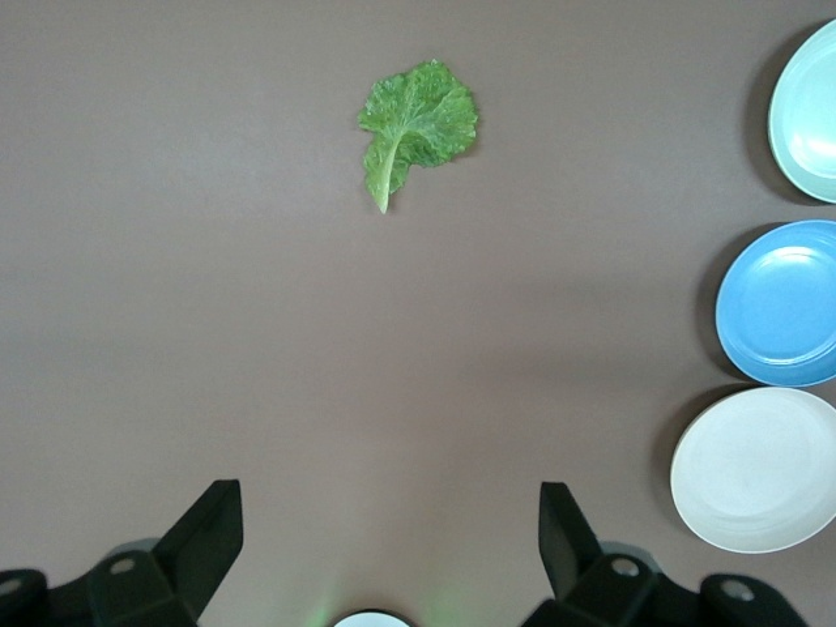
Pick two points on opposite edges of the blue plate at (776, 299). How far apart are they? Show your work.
Physical size ≈ 18.6 cm
Edges: (775, 229), (775, 384)
Size in pixels = 384 - 229 = 155 px
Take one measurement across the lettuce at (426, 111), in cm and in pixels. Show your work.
Physical size ≈ 13.9 cm
Edges: (363, 161), (462, 83)
Size in pixels = sqrt((462 - 363)^2 + (161 - 83)^2) = 126 px
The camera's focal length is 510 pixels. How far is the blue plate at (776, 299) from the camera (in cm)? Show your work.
Distance from the camera = focal length * physical size / size in pixels = 510 * 18.6 / 155 = 61.2 cm
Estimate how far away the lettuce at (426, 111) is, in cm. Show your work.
Distance from the camera = focal length * physical size / size in pixels = 510 * 13.9 / 126 = 56.3 cm
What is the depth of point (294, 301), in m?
0.627
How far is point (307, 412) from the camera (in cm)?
65.6
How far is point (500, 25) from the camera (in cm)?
55.6
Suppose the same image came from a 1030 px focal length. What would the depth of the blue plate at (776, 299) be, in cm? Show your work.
Distance from the camera = focal length * physical size / size in pixels = 1030 * 18.6 / 155 = 123.6 cm
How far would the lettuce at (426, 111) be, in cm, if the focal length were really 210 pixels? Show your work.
Distance from the camera = focal length * physical size / size in pixels = 210 * 13.9 / 126 = 23.2 cm
